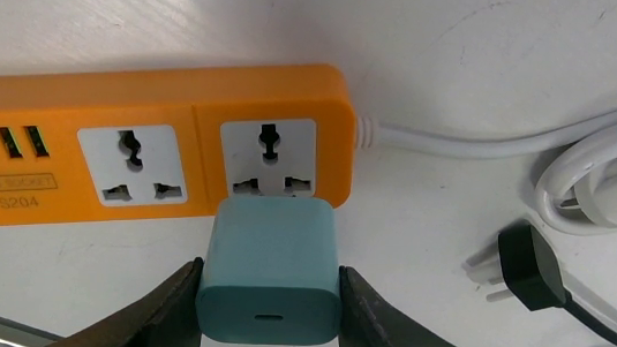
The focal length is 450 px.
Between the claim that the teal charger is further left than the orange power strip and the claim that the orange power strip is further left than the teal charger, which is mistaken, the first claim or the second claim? the first claim
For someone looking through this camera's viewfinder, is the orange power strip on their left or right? left
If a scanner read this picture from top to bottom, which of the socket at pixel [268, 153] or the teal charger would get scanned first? the socket
